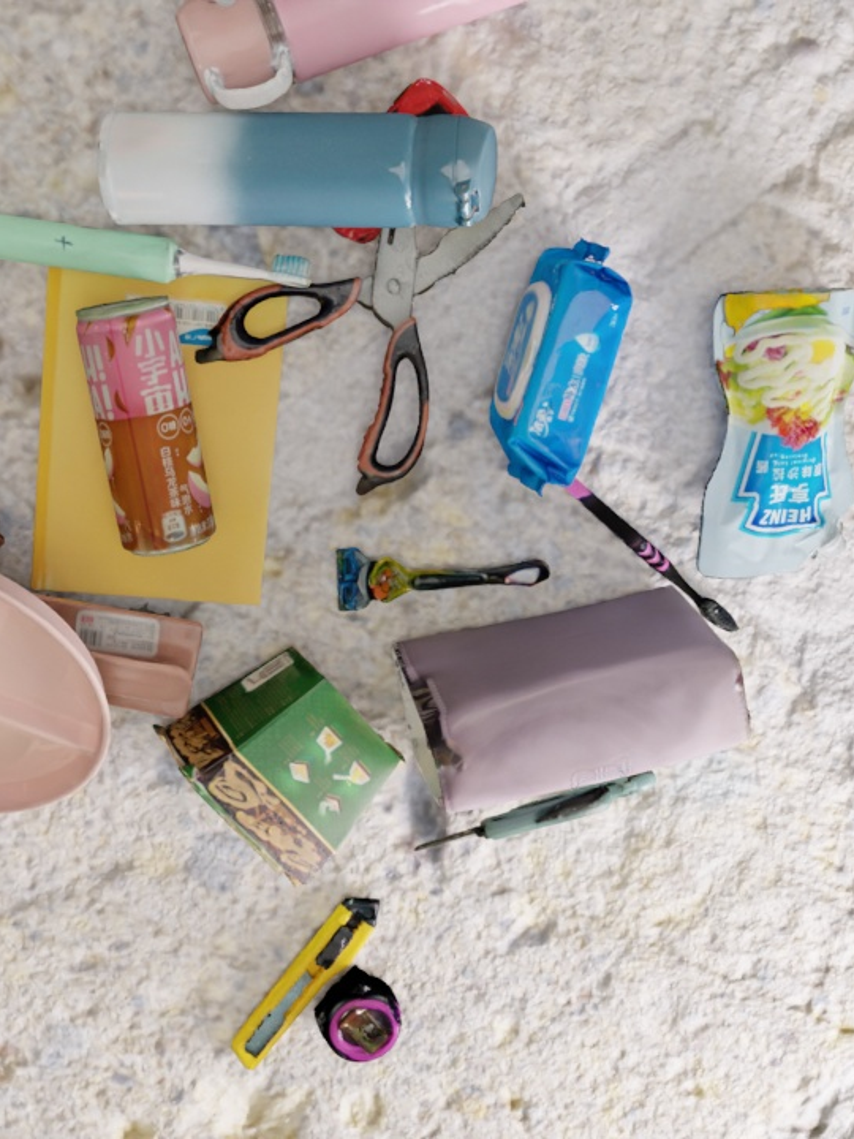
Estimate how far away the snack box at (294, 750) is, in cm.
91.7
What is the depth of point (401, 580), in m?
0.94
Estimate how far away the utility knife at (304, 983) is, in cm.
100.8
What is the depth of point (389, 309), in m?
0.88
